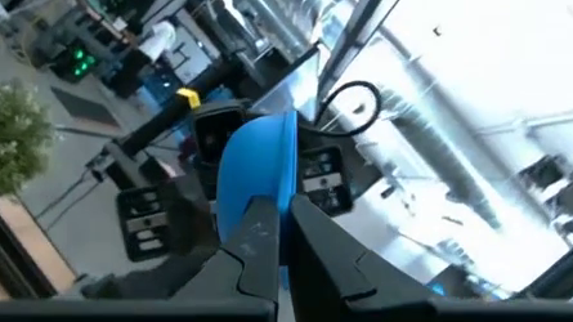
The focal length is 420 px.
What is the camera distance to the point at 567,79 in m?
2.89

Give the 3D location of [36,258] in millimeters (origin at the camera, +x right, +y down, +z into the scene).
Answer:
(-433, 169, 680)

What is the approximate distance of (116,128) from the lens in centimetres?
460.3

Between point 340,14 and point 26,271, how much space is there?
4177 mm

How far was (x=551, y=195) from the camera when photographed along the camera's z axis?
3609mm

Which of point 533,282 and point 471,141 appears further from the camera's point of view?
point 471,141

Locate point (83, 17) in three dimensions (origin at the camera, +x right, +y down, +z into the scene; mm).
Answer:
(-2199, -1554, 4240)

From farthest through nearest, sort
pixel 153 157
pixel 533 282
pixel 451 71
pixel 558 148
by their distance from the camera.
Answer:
pixel 451 71, pixel 558 148, pixel 153 157, pixel 533 282

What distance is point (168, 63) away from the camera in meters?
4.74

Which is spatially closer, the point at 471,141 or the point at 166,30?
the point at 471,141

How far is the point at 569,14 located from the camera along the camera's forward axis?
8.224 ft

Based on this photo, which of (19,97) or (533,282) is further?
(533,282)

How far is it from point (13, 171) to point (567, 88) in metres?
3.32

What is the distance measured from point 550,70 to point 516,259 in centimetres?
209.9

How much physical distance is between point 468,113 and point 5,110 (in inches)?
164.12

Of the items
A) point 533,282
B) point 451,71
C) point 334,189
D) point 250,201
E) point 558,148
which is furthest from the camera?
point 451,71

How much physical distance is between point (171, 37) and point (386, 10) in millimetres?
2930

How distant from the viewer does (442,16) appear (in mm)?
3430

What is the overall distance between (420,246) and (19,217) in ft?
14.75

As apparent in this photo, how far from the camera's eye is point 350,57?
11.564 feet

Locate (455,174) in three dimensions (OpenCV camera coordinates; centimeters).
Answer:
(163.8, 12.9, 429.4)

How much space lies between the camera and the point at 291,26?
4.90 m

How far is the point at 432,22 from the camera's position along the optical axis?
11.750ft
